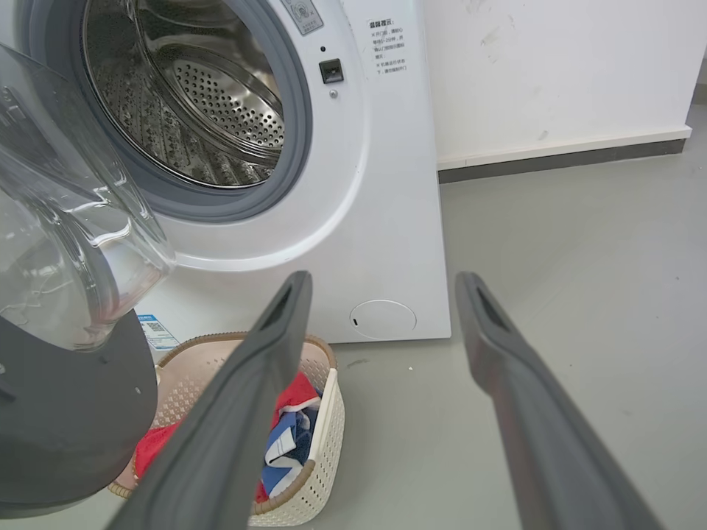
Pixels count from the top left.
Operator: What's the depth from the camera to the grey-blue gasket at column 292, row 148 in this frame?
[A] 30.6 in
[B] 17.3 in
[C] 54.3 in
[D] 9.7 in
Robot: [B]
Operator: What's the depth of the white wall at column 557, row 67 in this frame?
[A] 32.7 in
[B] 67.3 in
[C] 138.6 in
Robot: [A]
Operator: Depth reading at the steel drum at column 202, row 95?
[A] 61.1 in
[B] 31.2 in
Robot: [B]
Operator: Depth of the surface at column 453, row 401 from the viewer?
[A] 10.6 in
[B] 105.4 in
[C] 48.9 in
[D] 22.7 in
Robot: [D]
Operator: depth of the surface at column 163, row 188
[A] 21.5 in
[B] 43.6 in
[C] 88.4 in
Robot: [A]
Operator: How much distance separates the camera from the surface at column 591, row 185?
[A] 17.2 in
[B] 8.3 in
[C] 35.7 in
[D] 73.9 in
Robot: [C]
